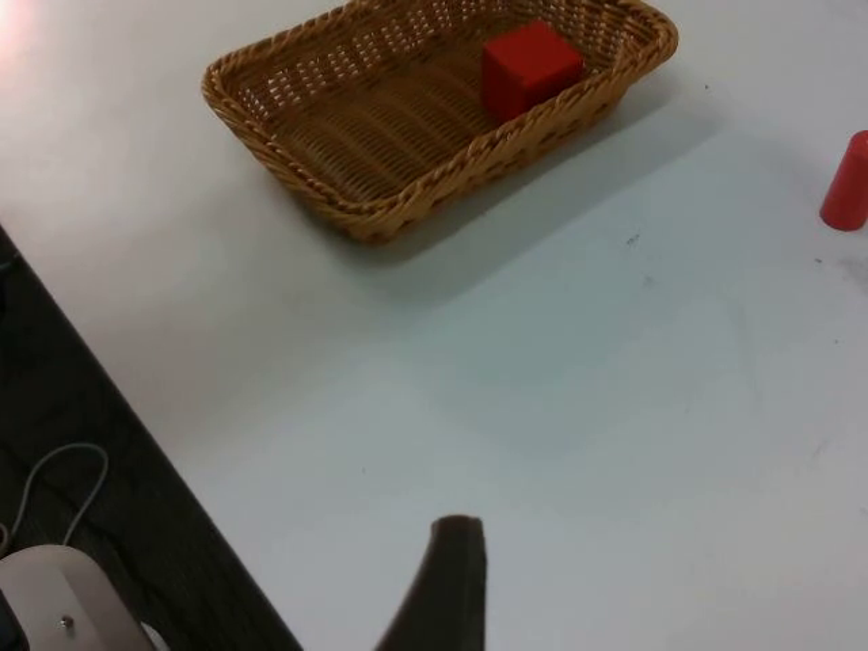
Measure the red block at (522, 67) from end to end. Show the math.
True size: about 6.5 cm
Opposite edges: (482, 90), (568, 43)
Size in the image = sqrt((568 - 482)^2 + (90 - 43)^2) = 98 px
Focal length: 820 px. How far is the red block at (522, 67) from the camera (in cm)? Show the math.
Distance = focal length * true size / size in the image = 820 * 6.5 / 98 = 54.4 cm
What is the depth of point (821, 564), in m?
0.397
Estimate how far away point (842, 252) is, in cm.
52.0
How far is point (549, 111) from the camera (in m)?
0.523
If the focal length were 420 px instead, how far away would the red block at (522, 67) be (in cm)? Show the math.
Distance = focal length * true size / size in the image = 420 * 6.5 / 98 = 27.9 cm
